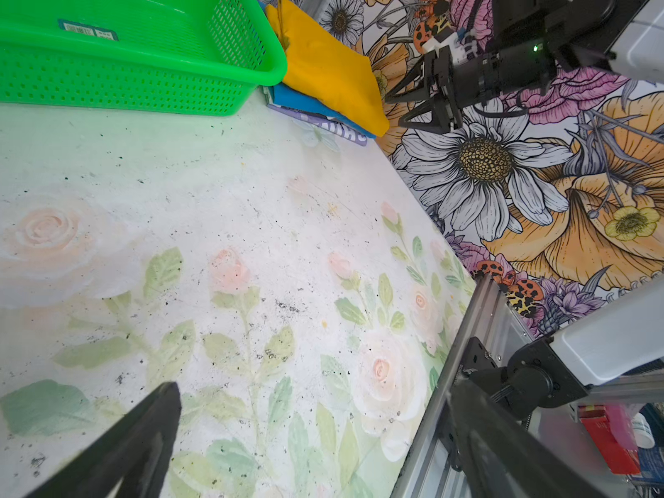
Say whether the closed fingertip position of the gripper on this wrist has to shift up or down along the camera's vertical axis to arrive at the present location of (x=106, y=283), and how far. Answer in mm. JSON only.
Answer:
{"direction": "up", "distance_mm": 21}

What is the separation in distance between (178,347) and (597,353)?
435 mm

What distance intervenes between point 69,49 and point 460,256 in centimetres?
73.3

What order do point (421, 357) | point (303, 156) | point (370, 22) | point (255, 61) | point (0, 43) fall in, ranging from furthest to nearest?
point (370, 22) → point (303, 156) → point (421, 357) → point (255, 61) → point (0, 43)

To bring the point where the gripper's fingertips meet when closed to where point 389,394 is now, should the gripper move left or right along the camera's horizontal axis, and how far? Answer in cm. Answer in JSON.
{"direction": "right", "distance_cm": 7.7}

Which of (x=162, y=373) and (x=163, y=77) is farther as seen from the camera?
(x=163, y=77)

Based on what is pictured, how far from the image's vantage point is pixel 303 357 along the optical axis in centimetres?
30.9

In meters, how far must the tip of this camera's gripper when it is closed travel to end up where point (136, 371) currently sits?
0.199

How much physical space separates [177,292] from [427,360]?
0.351 m

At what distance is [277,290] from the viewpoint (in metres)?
0.323

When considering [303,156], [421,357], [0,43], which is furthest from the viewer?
[303,156]

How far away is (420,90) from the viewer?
0.410 metres

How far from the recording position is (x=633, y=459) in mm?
585

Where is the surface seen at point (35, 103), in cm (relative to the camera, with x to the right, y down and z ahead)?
(-27.8, -12.7, 24.2)

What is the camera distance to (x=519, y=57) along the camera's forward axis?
0.363 meters

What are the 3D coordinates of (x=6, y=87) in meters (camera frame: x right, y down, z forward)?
(-0.273, -0.126, 0.215)

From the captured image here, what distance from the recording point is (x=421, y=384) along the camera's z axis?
400 millimetres

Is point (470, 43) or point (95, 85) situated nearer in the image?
point (95, 85)

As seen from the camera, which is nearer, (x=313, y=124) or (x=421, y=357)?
(x=421, y=357)

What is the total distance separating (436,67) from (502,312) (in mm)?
490

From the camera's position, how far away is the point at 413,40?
1.918 ft

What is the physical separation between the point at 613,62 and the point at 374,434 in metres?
0.458

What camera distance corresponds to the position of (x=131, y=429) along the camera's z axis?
0.071m

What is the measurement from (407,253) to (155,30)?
50.0cm

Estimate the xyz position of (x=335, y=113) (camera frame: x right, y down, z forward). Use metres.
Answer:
(0.005, -0.227, 0.492)

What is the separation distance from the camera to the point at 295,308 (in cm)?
32.9

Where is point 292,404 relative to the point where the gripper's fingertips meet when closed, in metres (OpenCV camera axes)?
(-0.034, 0.096, 0.187)
